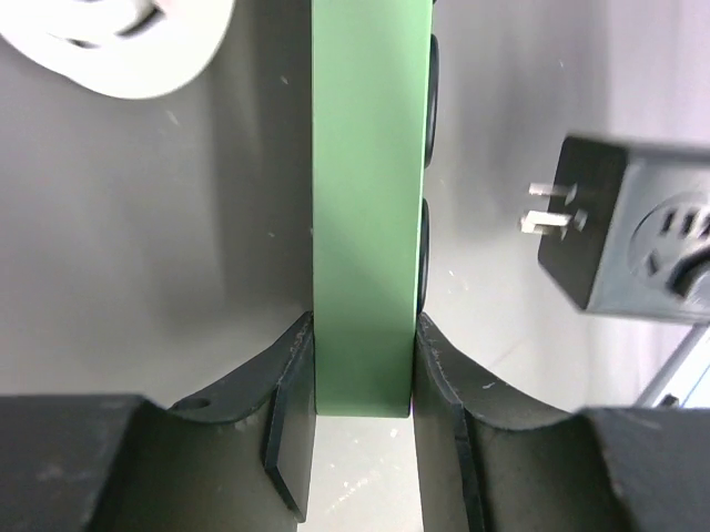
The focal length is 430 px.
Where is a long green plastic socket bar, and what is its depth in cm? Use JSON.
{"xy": [371, 43], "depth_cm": 9.8}
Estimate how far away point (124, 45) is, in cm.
9.5
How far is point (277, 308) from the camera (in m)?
0.151
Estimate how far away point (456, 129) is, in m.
0.185
